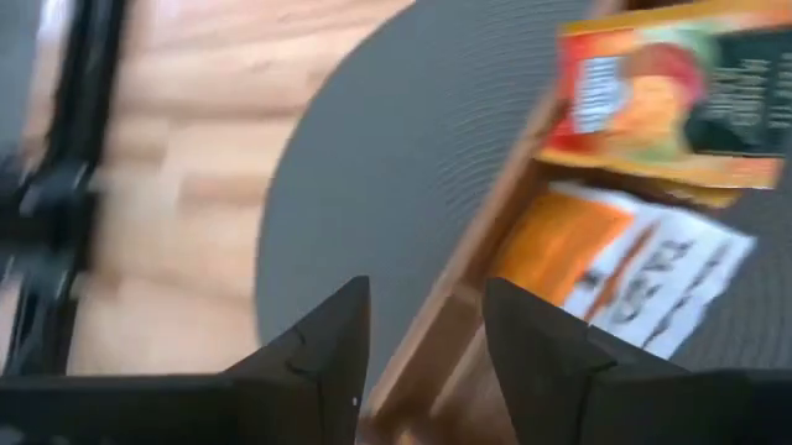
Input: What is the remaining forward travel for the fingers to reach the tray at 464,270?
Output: Approx. 0.072 metres
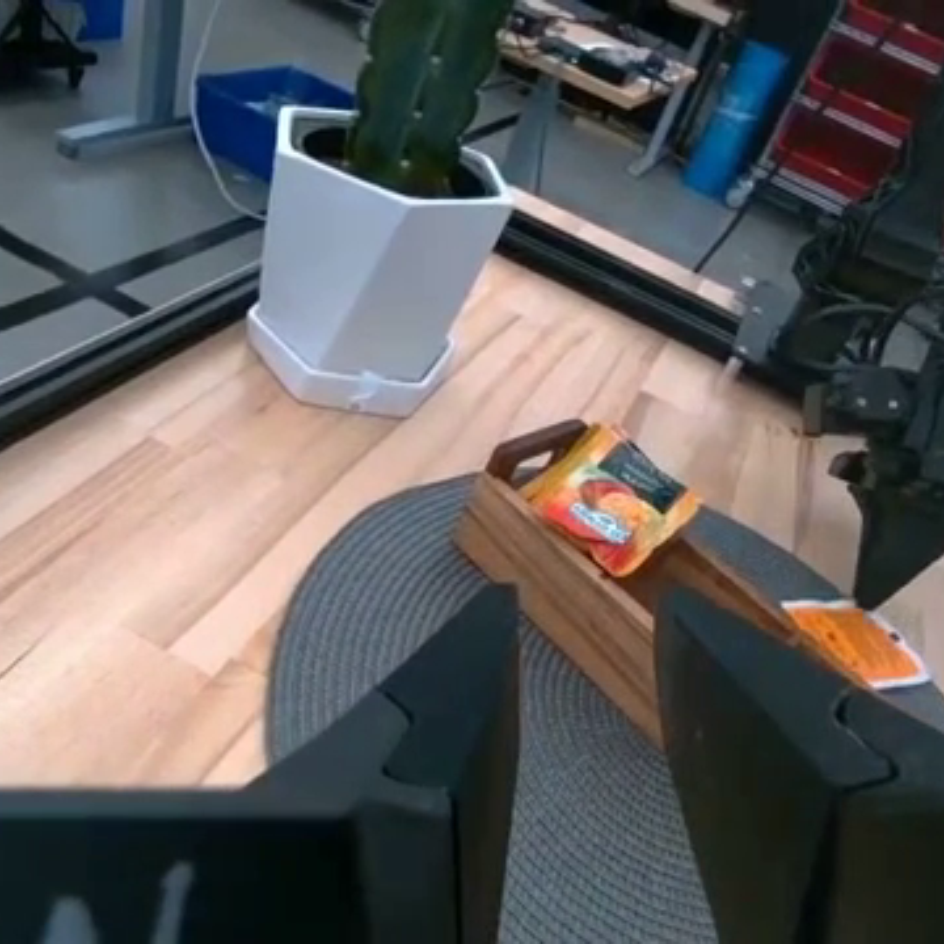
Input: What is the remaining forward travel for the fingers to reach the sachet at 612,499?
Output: Approx. 0.295 metres
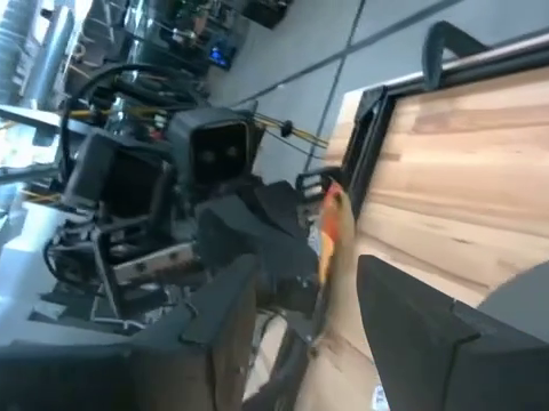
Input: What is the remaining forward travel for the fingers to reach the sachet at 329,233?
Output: Approx. 0.053 metres
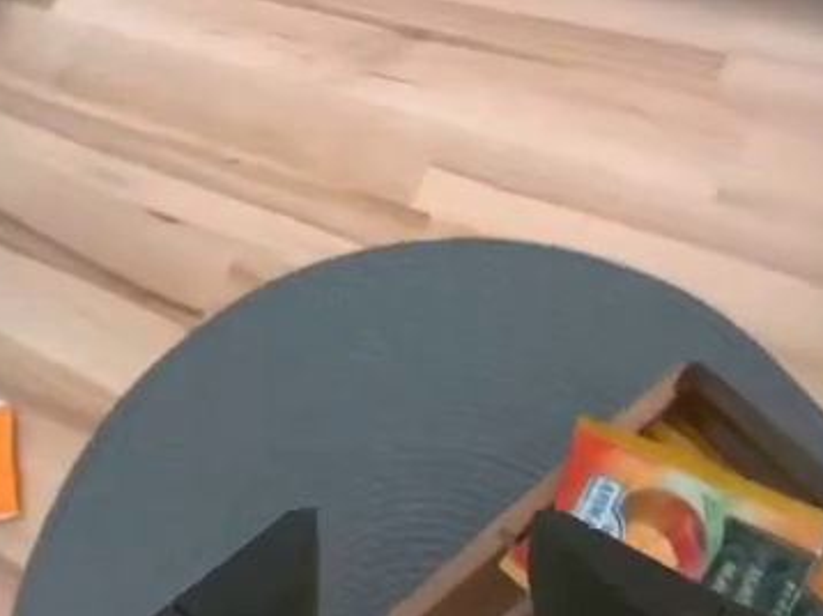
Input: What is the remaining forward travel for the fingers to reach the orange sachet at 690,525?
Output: Approx. 0.100 metres
